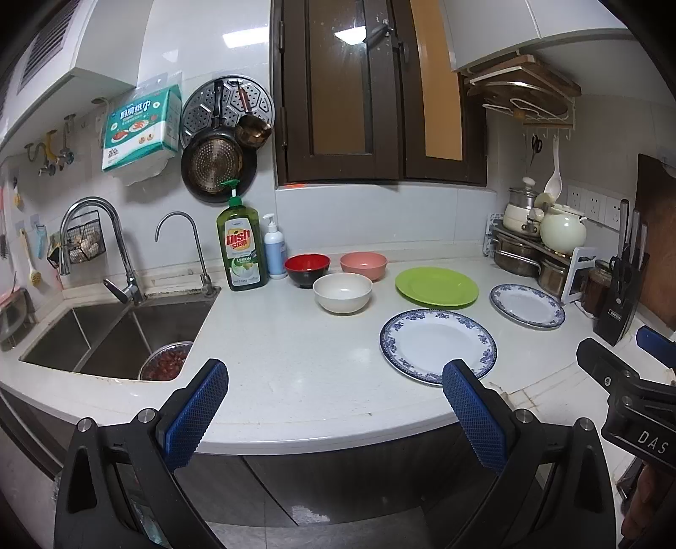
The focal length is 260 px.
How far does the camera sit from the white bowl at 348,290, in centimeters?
Maybe 57.3 centimetres.
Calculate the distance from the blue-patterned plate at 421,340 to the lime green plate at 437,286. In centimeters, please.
Straight line: 22.2 centimetres.
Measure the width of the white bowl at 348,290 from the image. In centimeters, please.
My estimate is 11.7 centimetres.
